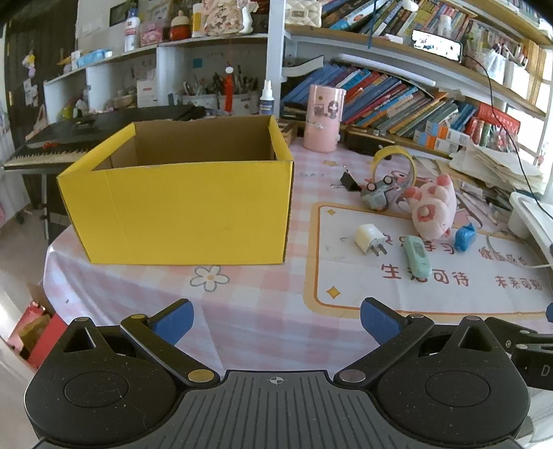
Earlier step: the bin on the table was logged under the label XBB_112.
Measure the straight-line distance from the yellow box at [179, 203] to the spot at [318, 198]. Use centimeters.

Between the yellow box at [179, 203] and the spot at [318, 198], the distance is 24.0 centimetres.

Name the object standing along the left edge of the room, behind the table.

It is a piano-style keyboard on a stand.

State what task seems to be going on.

Probably sorting small items into a bin

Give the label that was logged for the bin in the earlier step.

XBB_112

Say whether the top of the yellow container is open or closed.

The top of the yellow container is open.

